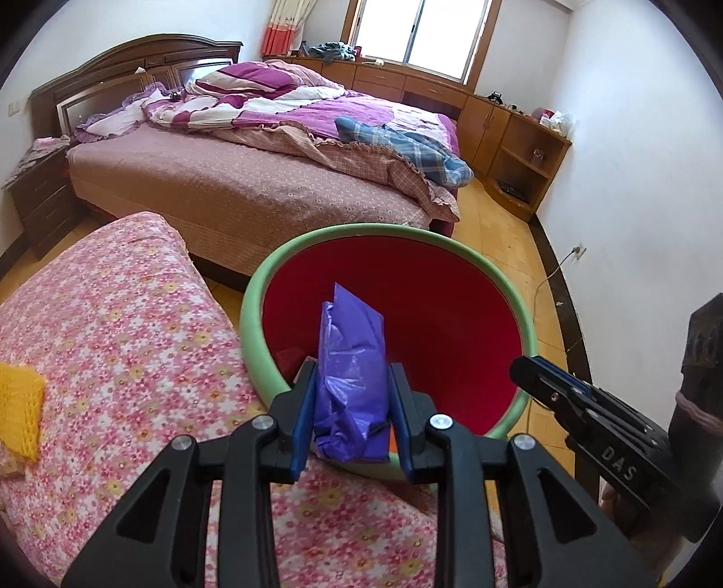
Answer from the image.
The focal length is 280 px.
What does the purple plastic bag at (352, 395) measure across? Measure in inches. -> 1.1 inches
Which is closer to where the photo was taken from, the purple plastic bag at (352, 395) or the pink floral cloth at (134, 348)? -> The purple plastic bag
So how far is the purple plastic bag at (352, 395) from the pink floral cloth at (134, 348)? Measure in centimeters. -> 18.1 centimeters
